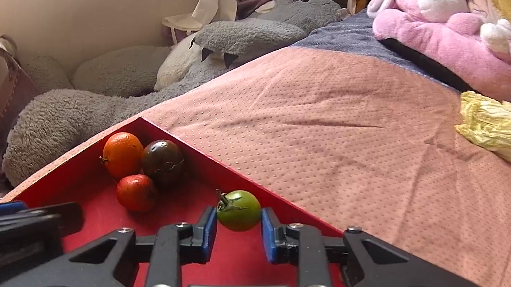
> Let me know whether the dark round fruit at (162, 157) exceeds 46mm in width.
Nope.
